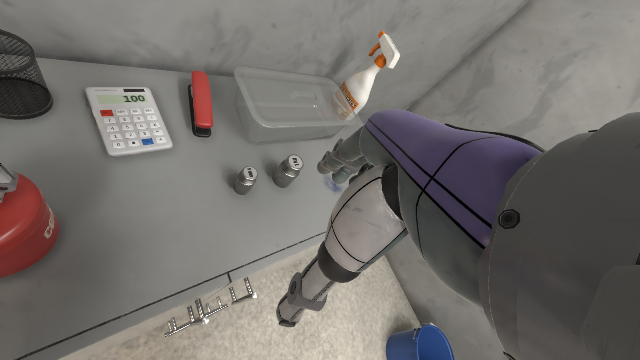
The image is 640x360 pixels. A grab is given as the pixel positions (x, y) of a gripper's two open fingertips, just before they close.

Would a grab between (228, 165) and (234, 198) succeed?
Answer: No

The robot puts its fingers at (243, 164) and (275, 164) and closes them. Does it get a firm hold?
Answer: No

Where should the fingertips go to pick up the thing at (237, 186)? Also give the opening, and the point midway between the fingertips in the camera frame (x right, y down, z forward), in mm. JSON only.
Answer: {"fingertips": [[232, 173], [258, 188]], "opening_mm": 58, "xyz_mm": [-152, 2, 499]}

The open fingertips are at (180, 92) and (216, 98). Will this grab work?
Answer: Yes

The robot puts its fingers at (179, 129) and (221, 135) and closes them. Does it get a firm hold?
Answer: No

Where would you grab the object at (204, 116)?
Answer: [[185, 100], [213, 104]]

